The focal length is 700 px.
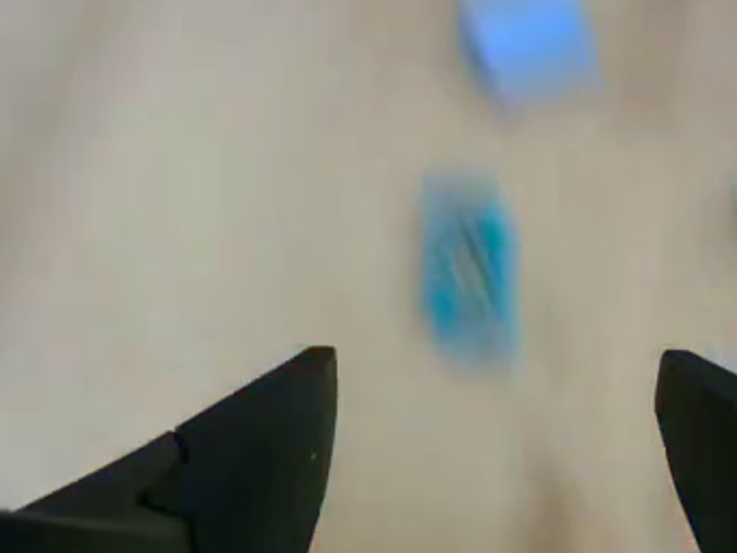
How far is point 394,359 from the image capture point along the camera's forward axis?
312 mm

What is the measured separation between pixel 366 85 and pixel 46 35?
159 mm

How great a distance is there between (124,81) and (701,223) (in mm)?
294

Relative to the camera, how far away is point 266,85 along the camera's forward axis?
0.351 metres

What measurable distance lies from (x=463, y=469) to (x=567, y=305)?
0.090 m

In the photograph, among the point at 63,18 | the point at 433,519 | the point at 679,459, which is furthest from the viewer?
the point at 63,18

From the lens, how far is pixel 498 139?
0.348m

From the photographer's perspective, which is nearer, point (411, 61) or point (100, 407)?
point (100, 407)

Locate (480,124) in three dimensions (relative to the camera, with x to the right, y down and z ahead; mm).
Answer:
(58, -77, 350)

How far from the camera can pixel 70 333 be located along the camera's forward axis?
31.0 centimetres

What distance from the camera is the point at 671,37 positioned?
37.2cm

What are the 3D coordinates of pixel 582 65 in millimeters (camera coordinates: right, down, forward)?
(115, -113, 363)

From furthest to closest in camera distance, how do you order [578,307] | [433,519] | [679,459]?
[578,307] > [433,519] > [679,459]

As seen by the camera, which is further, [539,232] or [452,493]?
[539,232]

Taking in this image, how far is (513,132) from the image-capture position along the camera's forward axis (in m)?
0.349

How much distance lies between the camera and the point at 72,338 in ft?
1.018

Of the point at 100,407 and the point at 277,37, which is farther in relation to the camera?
the point at 277,37

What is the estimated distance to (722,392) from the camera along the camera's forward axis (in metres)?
0.085

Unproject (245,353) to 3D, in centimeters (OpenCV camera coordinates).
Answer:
(-5.3, 3.3, 31.1)

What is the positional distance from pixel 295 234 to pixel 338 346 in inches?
2.23

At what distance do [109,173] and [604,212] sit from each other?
0.237 m

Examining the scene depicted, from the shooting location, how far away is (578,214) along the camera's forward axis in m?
0.337

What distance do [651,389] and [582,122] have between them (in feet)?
0.459
